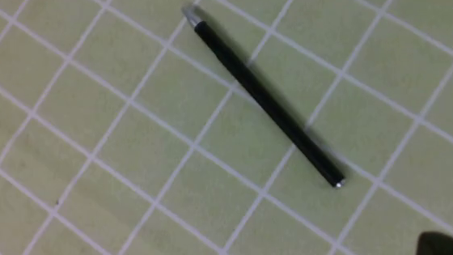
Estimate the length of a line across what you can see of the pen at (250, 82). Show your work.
True span ≈ 13.6 cm
Opposite edges: (183, 7), (341, 185)
Span in pixels = √((341 - 183)² + (185 - 7)²) = 238 px
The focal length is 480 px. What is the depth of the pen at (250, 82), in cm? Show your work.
Distance from the camera = focal length × true span / span in pixels = 480 × 13.6 / 238 = 27.4 cm
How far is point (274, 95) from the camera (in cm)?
27.2
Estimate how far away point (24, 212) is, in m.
0.276
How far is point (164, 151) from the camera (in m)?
0.274
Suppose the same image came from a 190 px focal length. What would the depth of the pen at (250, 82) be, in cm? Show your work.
Distance from the camera = focal length × true span / span in pixels = 190 × 13.6 / 238 = 10.9 cm
